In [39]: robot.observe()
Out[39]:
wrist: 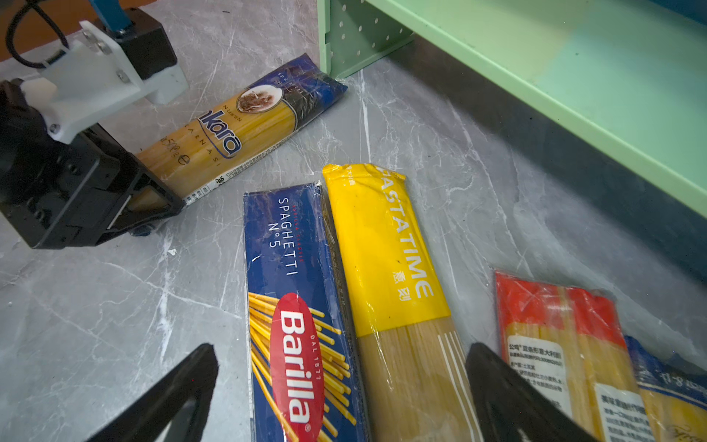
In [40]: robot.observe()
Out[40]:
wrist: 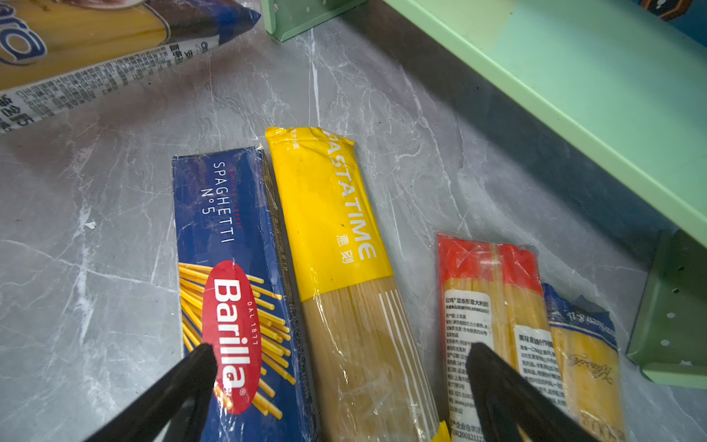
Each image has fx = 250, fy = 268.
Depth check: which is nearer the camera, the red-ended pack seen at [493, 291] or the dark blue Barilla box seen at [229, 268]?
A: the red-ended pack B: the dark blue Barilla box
B
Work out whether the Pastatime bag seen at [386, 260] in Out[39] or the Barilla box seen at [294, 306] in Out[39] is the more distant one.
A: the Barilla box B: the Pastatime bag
B
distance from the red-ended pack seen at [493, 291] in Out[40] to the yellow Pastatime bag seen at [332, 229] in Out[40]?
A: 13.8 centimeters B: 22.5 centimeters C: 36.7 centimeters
A
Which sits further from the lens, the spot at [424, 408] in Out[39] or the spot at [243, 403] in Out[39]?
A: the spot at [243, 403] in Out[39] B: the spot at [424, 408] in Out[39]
A
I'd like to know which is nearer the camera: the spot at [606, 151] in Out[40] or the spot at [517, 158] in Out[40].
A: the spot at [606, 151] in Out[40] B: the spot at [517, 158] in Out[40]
A
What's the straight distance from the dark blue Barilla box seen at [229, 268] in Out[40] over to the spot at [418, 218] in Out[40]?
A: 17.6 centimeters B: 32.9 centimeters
A
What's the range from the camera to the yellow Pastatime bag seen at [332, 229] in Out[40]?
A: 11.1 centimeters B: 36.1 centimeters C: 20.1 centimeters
C
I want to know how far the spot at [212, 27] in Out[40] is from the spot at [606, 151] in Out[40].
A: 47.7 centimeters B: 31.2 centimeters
B
